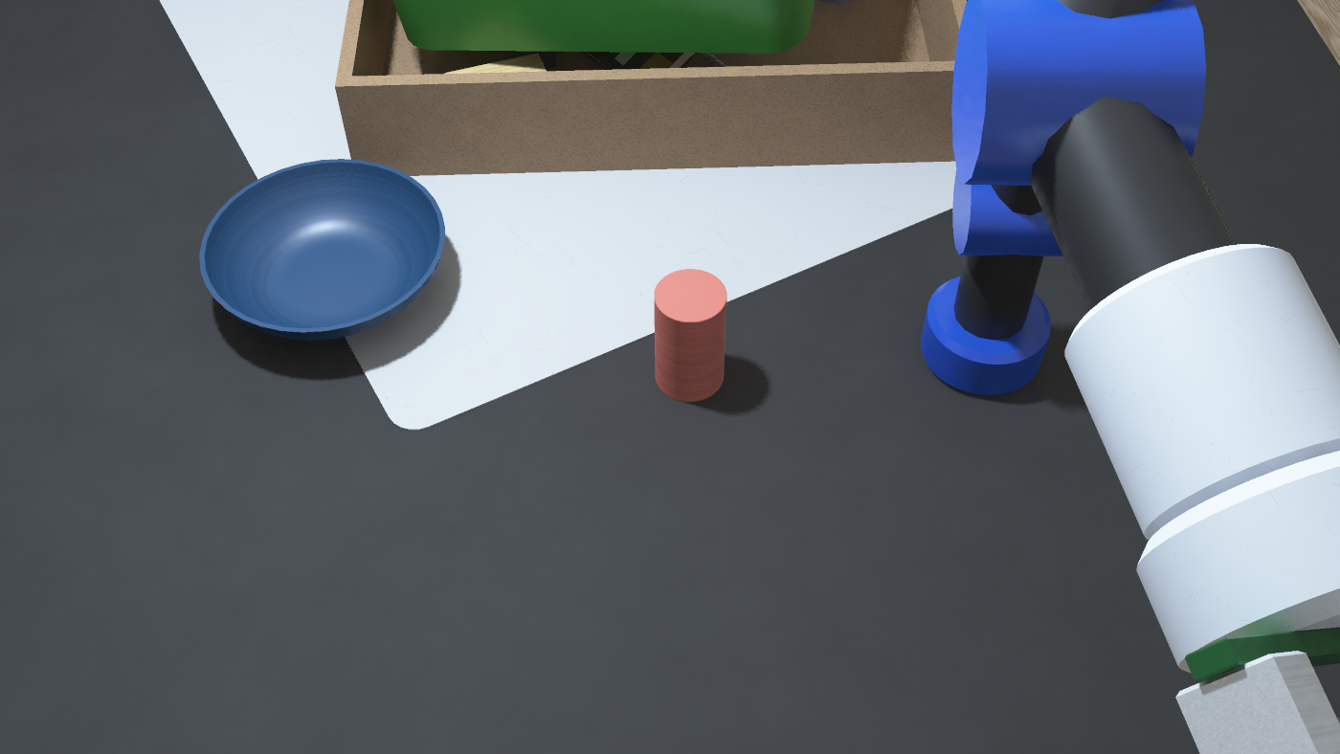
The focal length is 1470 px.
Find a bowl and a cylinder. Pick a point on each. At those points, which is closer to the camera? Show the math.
Bowl: at (323, 249), depth ~ 91.0 cm
Cylinder: at (689, 334), depth ~ 79.4 cm
Compare the depths: 79.4 < 91.0
Answer: cylinder
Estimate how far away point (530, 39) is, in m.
0.95
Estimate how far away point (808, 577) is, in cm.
76.4
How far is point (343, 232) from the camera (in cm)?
91.9
